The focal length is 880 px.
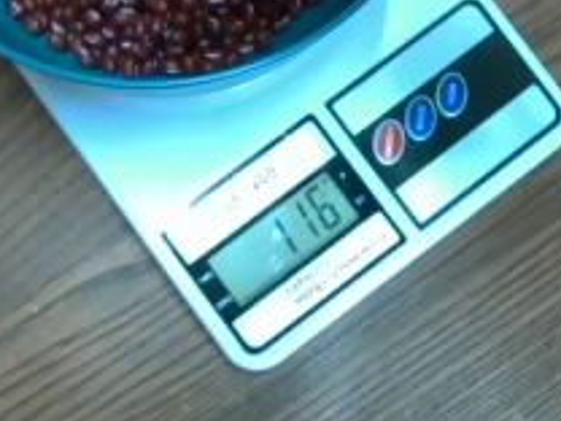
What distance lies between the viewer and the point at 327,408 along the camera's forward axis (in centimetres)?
31.6

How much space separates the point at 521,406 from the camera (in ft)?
1.050

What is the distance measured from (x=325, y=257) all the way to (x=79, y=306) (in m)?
0.091

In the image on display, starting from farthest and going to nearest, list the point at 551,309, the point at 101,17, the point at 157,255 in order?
the point at 551,309, the point at 157,255, the point at 101,17

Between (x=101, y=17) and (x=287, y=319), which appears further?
(x=287, y=319)

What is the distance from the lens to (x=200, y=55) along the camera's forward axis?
281mm

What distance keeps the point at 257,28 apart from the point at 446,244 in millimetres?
108

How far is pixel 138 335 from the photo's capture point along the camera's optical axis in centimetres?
31.7

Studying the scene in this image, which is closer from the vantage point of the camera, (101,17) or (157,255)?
(101,17)

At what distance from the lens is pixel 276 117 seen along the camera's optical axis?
1.013 feet

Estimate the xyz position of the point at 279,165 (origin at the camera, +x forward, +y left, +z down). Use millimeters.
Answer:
(308, 1, -16)

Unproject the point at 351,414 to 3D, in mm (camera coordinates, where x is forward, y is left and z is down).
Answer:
(317, -24, 72)

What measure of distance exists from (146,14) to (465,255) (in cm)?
14.4

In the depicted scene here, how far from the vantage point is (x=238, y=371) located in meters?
0.317

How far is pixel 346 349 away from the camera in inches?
12.59

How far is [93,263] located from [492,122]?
15.3 cm

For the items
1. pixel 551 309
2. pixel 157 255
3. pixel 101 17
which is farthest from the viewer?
pixel 551 309

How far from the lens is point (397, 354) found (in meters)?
0.321

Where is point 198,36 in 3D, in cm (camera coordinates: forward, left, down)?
(28.2, 2.7, -5.7)

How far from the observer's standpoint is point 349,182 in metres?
0.310

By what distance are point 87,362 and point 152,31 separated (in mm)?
121

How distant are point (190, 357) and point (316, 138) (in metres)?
0.090
